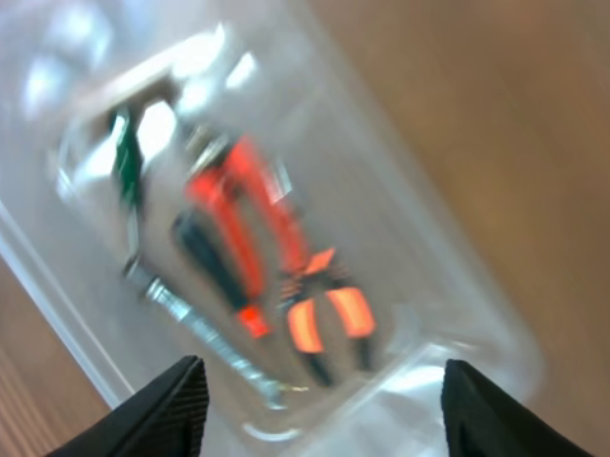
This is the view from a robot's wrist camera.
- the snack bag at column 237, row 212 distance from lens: Snack bag not found.
- Distance (pixel column 431, row 35, the red pliers at column 262, row 209): 21.1 centimeters.
- 3D dist pixel column 512, row 383 to pixel column 497, row 73: 26.7 centimeters.
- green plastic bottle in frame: No.
- can see the container: Yes.
